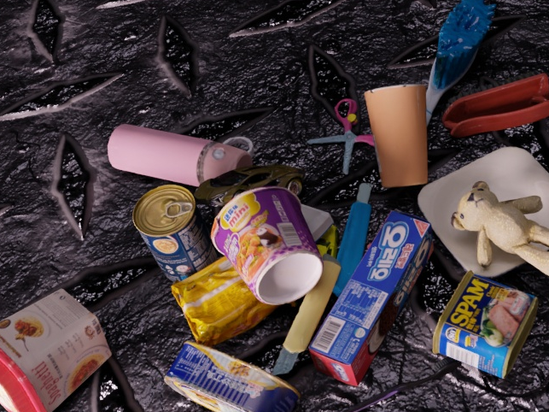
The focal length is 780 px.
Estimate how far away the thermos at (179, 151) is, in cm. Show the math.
Opposite edges: (109, 137), (249, 166)
Physical size across the view ≈ 19.7 cm
Size in the image = √((249 - 109)² + (166 - 137)²) = 143 px
Depth = focal length · physical size / size in the image = 780 · 19.7 / 143 = 107.5 cm
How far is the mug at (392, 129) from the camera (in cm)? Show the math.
Opposite edges: (395, 85), (402, 187)
Physical size across the view ≈ 12.8 cm
Size in the image = √((402 - 395)² + (187 - 85)²) = 102 px
Depth = focal length · physical size / size in the image = 780 · 12.8 / 102 = 97.9 cm
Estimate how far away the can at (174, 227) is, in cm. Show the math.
Opposite edges: (150, 190), (199, 270)
Physical size across the view ≈ 11.5 cm
Size in the image = √((199 - 150)² + (270 - 190)²) = 94 px
Depth = focal length · physical size / size in the image = 780 · 11.5 / 94 = 95.4 cm
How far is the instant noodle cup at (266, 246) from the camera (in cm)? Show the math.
Opposite edges: (233, 198), (309, 291)
Physical size across the view ≈ 13.5 cm
Size in the image = √((309 - 233)² + (291 - 198)²) = 120 px
Depth = focal length · physical size / size in the image = 780 · 13.5 / 120 = 87.8 cm
